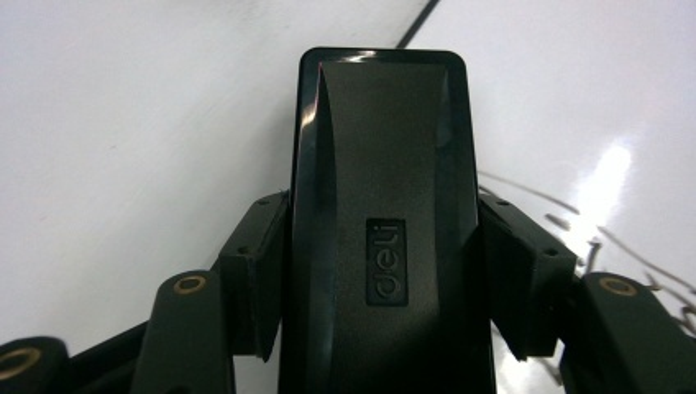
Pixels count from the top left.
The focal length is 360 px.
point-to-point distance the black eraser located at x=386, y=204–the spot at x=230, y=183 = 0.072 m
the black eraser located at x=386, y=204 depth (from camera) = 0.081 m
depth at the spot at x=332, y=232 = 0.080 m
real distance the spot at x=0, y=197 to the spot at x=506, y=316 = 0.175 m
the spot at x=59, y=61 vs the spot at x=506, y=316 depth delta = 0.077 m
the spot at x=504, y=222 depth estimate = 0.076 m
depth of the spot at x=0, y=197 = 0.133 m
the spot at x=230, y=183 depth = 0.131 m
